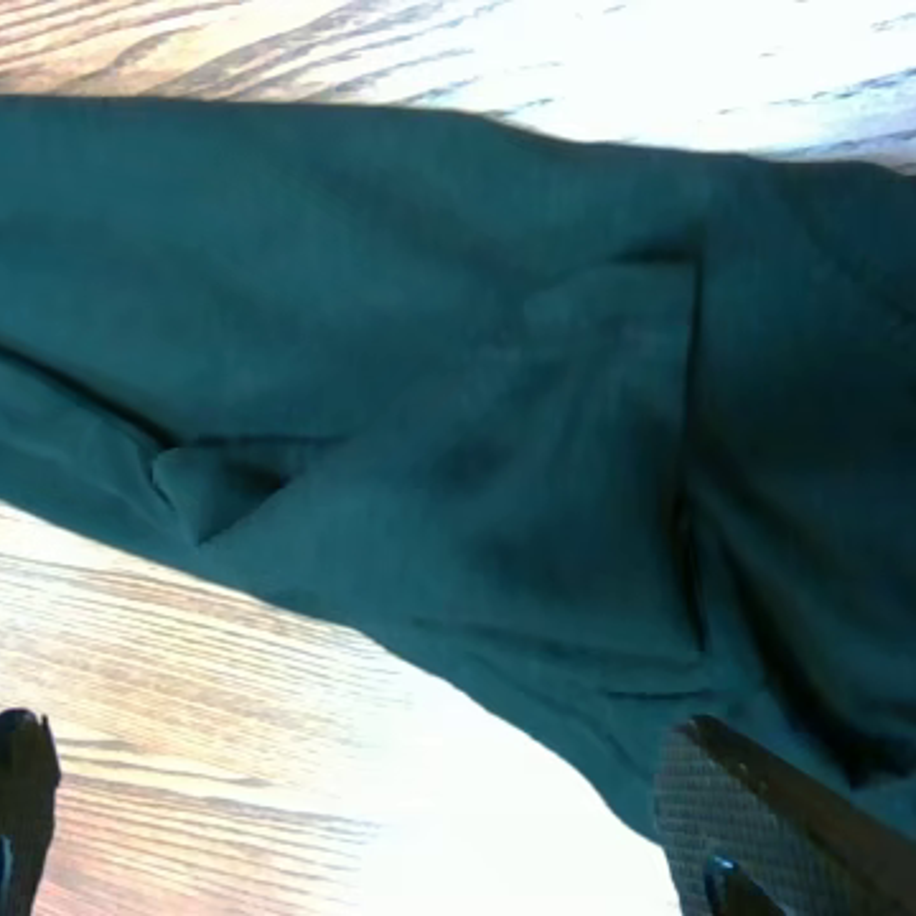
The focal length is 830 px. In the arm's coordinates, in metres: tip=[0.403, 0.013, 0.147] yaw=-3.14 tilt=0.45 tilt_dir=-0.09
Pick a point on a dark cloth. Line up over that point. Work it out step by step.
Dark cloth: at (675, 428)
Going straight down, the gripper lands at: (579, 428)
Error right in the image: about 0.021 m
Error up in the image: about 0.002 m
Image right, in the arm's axes = (cos(yaw), sin(yaw)) = (cos(-3.14), sin(-3.14)) = (-1.000, -0.002)
Image up, in the arm's axes = (-sin(yaw), cos(yaw)) = (0.002, -1.000)
Move = error right * image right + error up * image up = 0.021 * (-1.000, -0.002) + 0.002 * (0.002, -1.000) = (-0.021, -0.002) m
Goal = tip + move = (0.403, 0.013) + (-0.021, -0.002) = (0.382, 0.011) m
Distance to move = sqrt((-0.021)^2 + (-0.002)^2) = 0.021 m
Lined up to begin with (within 0.02 m)? 0.021 >= 0.02, so no
